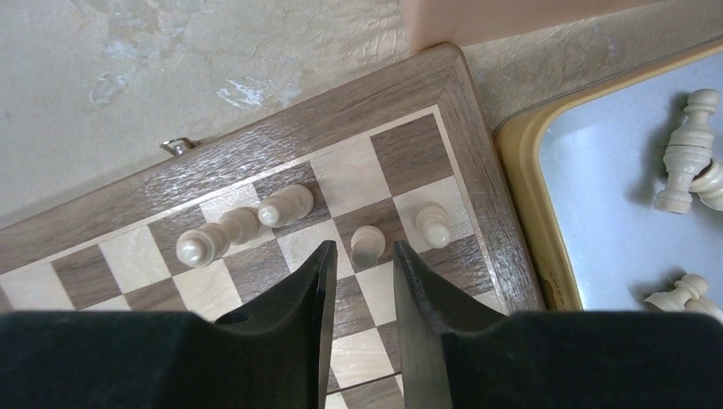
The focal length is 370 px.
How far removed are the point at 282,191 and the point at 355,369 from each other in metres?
0.103

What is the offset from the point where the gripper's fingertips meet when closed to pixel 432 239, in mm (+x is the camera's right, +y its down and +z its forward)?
(28, -4, 1)

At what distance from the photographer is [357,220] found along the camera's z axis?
0.179 meters

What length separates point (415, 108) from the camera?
168 mm

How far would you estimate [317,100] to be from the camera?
0.171 m

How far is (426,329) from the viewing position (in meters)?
0.068

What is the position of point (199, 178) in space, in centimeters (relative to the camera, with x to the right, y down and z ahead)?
(-8.3, -1.6, 18.2)

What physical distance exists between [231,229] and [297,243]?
0.115 ft

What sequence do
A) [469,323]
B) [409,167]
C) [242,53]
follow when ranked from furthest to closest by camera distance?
[242,53] → [409,167] → [469,323]

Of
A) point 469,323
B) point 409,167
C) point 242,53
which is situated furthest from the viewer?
point 242,53

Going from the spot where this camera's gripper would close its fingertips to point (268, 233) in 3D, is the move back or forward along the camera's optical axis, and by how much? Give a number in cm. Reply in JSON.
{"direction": "forward", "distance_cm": 3.4}

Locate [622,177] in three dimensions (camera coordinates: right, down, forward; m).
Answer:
(0.131, -0.017, 0.190)

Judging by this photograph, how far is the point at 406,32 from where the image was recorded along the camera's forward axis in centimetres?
18.3

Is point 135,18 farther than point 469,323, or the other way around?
point 135,18

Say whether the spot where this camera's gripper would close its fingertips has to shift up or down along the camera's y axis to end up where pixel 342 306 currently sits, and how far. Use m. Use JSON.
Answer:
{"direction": "down", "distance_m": 0.033}

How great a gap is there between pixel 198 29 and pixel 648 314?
222 mm

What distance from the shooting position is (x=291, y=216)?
150 millimetres

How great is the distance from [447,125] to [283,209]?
0.082 m

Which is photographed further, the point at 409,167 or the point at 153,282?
the point at 153,282

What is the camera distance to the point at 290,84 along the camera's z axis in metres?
0.194

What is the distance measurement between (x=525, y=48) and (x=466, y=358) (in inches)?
7.07

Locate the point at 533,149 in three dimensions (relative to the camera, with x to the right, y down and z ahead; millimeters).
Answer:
(61, -23, 136)

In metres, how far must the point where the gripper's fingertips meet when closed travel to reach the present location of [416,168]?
0.048

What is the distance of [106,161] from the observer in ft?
0.686

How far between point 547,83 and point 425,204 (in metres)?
0.088

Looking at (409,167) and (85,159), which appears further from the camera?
(85,159)

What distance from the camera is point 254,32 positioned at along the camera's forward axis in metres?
0.191
